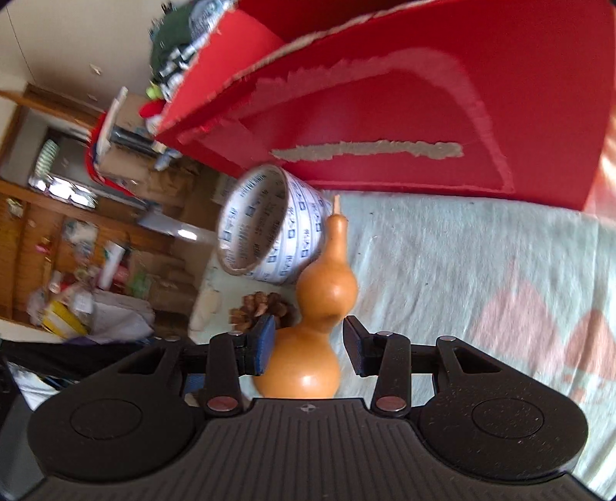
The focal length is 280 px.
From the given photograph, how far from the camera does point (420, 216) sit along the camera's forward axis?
177 millimetres

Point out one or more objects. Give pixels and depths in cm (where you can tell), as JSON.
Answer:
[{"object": "pine cone", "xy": [266, 308]}, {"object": "gourd", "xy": [320, 308], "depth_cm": 16.3}]

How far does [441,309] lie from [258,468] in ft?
0.47

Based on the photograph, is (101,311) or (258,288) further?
(101,311)

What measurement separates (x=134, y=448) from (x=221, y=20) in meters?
0.33

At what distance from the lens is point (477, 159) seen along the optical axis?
10.6 cm

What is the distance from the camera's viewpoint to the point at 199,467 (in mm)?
36

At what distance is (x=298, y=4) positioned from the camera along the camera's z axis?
0.21 meters

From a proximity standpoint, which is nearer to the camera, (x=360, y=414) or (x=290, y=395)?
(x=360, y=414)

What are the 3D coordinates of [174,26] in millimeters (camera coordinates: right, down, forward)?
(-329, -547, 485)

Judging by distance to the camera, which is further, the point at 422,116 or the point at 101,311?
the point at 101,311

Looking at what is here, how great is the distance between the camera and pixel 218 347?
8.3 centimetres

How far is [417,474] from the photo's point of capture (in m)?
0.04

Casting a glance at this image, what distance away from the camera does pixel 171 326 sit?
171.8 centimetres

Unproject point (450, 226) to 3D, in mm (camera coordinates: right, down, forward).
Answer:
(87, -15, 161)

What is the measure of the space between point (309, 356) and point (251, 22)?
0.33 m

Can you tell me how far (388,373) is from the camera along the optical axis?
0.228ft

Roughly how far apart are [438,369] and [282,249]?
0.12 meters
